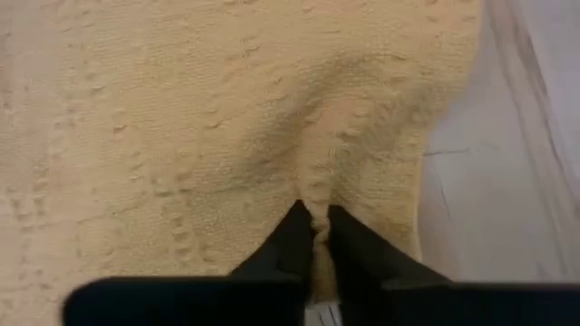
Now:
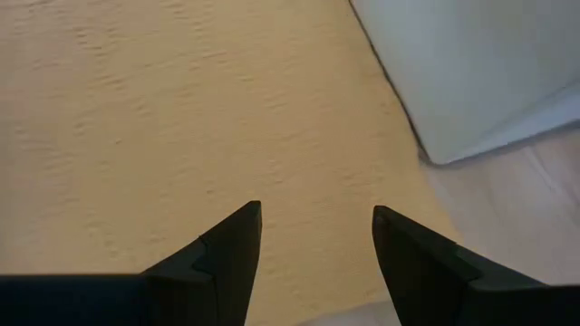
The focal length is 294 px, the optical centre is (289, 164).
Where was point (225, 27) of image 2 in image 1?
out of view
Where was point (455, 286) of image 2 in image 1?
on the gripper
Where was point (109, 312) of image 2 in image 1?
on the gripper
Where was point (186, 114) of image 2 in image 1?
out of view
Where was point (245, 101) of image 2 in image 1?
out of view
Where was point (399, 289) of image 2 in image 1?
on the gripper
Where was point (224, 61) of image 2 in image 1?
out of view
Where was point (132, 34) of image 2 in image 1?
out of view
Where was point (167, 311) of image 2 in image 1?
on the gripper
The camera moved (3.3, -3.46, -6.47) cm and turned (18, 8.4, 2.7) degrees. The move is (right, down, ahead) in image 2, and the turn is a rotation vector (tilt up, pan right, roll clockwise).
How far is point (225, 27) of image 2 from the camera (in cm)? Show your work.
In image 1: out of view, so can't triangulate
Estimated depth ≈ 19.6 cm
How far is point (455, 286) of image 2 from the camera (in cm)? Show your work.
In image 1: it moves with the camera, so can't triangulate
Estimated depth ≈ 6.1 cm
